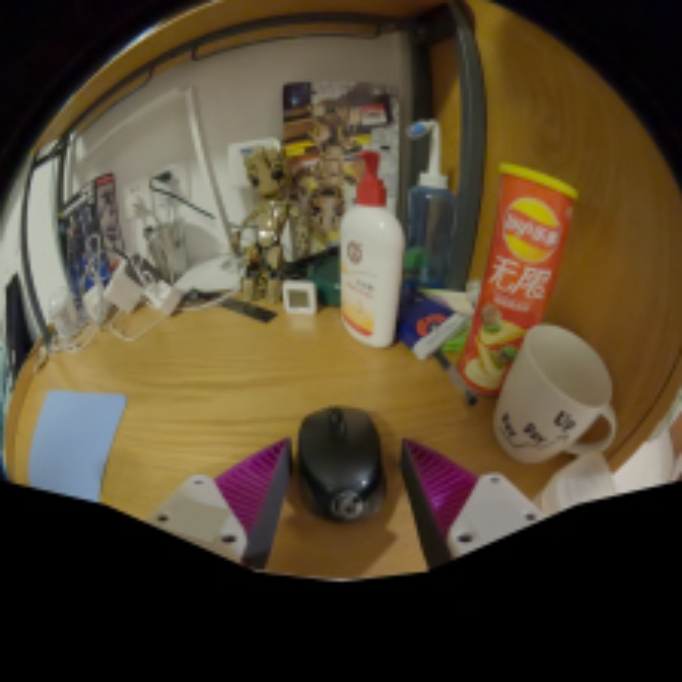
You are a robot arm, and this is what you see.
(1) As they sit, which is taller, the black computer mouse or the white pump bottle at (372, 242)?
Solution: The white pump bottle
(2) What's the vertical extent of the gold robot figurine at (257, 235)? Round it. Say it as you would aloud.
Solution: Twenty-one centimetres
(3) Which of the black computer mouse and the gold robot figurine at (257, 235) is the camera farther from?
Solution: The gold robot figurine
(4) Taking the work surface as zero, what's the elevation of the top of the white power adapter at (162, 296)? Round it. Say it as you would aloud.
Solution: Four centimetres
